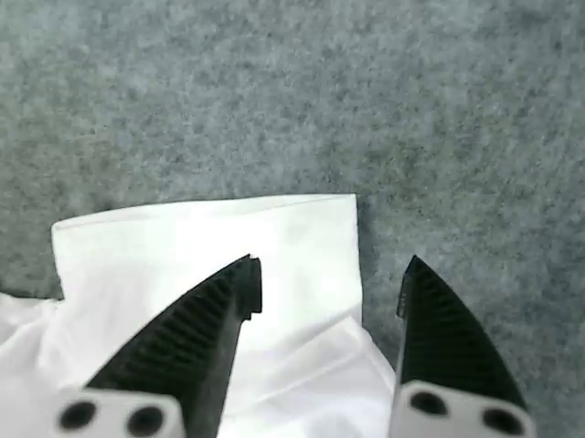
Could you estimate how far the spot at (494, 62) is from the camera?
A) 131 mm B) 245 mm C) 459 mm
A) 131 mm
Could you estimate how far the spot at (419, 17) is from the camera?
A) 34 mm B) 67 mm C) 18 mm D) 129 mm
D) 129 mm
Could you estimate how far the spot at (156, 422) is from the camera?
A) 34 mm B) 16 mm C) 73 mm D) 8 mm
C) 73 mm
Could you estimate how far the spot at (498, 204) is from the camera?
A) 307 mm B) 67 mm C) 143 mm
C) 143 mm
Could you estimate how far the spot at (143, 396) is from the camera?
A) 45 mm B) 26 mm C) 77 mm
C) 77 mm
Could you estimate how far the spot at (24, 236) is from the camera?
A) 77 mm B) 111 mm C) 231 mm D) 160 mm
D) 160 mm
